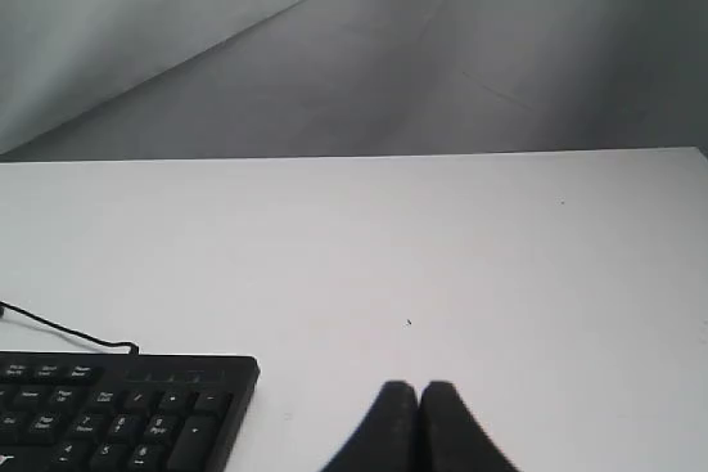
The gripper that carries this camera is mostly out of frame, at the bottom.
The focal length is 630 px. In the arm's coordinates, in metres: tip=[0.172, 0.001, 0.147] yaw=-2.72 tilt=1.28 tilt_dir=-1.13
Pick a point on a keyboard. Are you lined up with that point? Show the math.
Keyboard: pixel (115, 450)
Going straight down, the gripper lands: below the picture
Offset right in the picture ≈ -0.153 m
Offset up in the picture ≈ 0.129 m
Picture right, in the arm's axes = (cos(yaw), sin(yaw)) = (cos(-2.72), sin(-2.72)) = (-0.912, -0.409)
Picture up, in the arm's axes = (-sin(yaw), cos(yaw)) = (0.409, -0.912)
Move = offset right × picture right + offset up × picture up = -0.153 × (-0.912, -0.409) + 0.129 × (0.409, -0.912) = (0.192, -0.055) m
Target = tip + move = (0.172, 0.001) + (0.192, -0.055) = (0.364, -0.054) m
Distance to move = √(0.192² + (-0.055)²) = 0.200 m
Lined up (within 0.02 m)? 0.200 ≥ 0.02, so no
